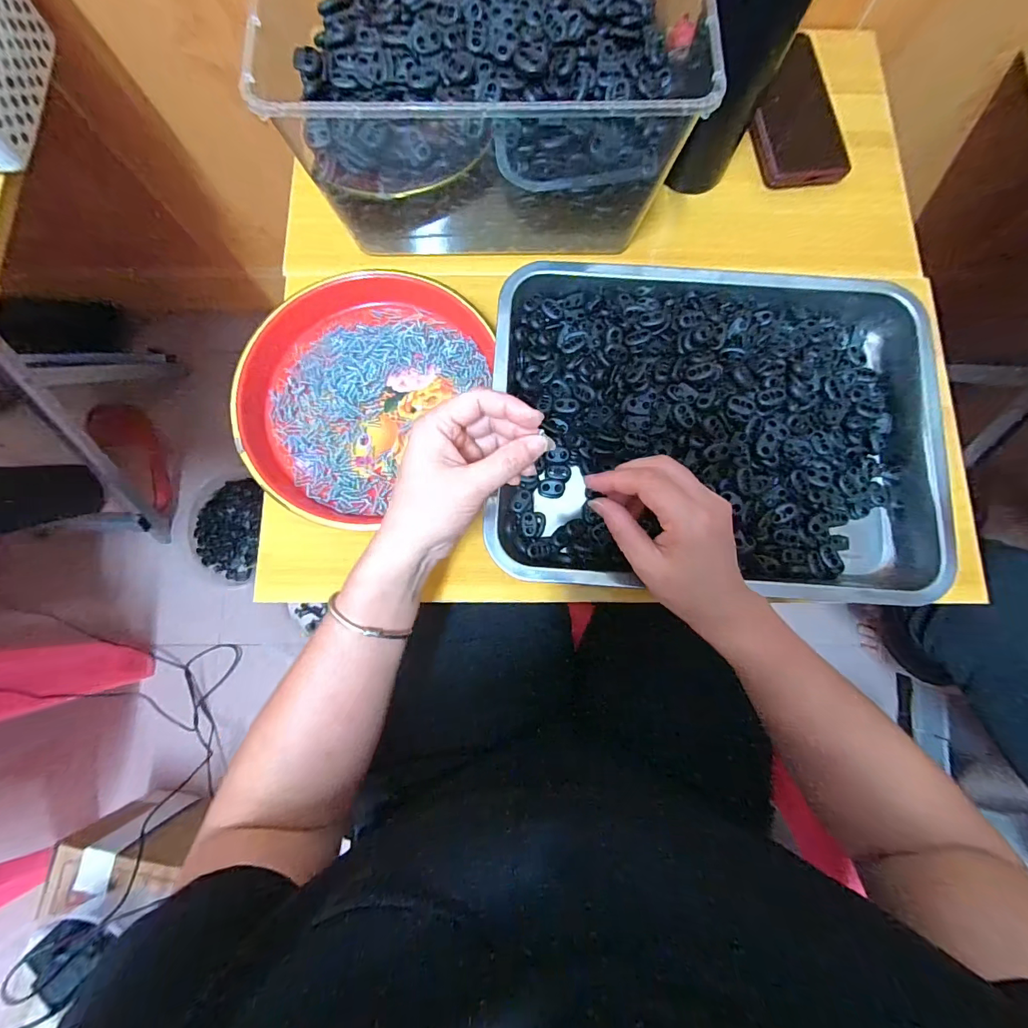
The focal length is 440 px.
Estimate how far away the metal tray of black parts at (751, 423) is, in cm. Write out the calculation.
Edges: (485, 512), (951, 509)
Actual span ≈ 37.3 cm
Span in the image = sqrt((951 - 485)^2 + (512 - 509)^2) = 466 px
Distance = focal length * actual span / span in the image = 440 * 37.3 / 466 = 35.2 cm
